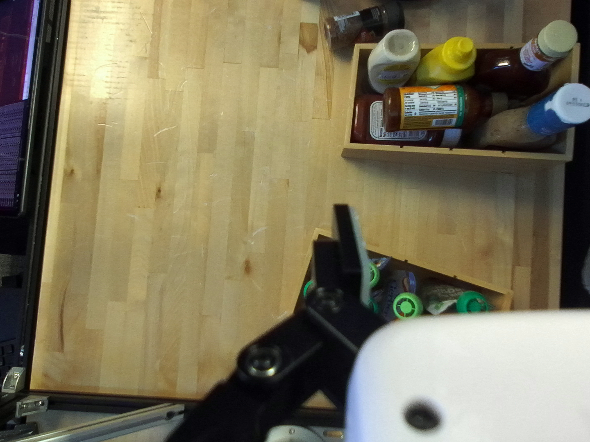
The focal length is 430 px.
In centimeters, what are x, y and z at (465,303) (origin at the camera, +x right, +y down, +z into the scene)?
(18.4, 8.9, 46.2)

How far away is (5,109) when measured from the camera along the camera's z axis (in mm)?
671

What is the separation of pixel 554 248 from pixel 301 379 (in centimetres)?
64.3

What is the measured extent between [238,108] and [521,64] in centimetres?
38.1

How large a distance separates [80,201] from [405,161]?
1.587 ft

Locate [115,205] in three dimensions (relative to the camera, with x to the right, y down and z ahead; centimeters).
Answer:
(-26.7, -2.3, 64.6)

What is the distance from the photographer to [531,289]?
2.052 ft

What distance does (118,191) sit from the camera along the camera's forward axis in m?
0.647

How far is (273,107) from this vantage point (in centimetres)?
64.7

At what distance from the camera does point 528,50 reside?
18.04 inches

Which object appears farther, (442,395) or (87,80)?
(87,80)

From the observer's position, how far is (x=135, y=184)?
64.7 cm

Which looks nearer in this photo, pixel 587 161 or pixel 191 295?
pixel 191 295

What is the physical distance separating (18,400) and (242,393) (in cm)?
65.6

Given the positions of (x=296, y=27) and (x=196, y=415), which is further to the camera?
(x=296, y=27)

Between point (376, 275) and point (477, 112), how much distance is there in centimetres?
23.7

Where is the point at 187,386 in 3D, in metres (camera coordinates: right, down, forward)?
(-0.157, 0.242, 0.633)

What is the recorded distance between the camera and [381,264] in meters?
0.536

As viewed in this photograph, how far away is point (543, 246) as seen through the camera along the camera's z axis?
2.060ft

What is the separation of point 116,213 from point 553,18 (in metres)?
0.723

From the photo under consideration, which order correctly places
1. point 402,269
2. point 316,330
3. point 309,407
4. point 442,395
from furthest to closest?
point 309,407, point 402,269, point 316,330, point 442,395

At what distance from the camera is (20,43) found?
2.165 ft

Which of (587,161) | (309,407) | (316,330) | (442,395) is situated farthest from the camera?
(587,161)
